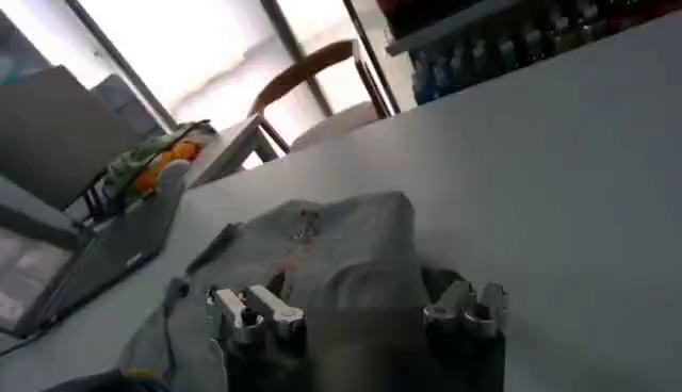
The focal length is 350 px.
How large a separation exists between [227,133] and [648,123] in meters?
1.005

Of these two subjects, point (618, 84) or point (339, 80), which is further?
point (339, 80)

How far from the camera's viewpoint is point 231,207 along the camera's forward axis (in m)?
0.572

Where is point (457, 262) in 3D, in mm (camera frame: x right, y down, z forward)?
(81, 43, 253)

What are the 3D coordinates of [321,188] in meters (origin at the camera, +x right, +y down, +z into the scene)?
(-0.031, -0.020, 0.461)

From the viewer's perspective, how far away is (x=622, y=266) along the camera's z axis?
0.633ft

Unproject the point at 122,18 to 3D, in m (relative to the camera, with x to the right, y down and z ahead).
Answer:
(-1.348, -1.113, 2.111)

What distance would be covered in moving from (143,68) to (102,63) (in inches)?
11.89

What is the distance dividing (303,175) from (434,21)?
0.813m

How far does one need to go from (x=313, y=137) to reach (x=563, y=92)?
4.239ft

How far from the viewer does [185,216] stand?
65.2cm

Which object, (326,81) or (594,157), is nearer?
(594,157)

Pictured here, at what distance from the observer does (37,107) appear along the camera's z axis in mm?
1005

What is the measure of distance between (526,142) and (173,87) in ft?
8.312

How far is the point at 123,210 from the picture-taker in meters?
0.995

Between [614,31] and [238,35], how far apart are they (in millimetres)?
1747

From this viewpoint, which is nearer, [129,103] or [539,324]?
[539,324]

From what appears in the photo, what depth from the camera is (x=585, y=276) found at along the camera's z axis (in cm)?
19.9

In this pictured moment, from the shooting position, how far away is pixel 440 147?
1.271 ft

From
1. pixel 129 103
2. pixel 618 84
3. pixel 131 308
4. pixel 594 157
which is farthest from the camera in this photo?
pixel 129 103

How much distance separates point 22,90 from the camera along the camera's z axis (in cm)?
99.1

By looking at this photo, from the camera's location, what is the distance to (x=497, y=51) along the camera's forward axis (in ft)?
3.618

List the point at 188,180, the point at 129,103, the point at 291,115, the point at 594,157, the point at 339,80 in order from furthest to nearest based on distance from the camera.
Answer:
the point at 129,103 → the point at 291,115 → the point at 339,80 → the point at 188,180 → the point at 594,157
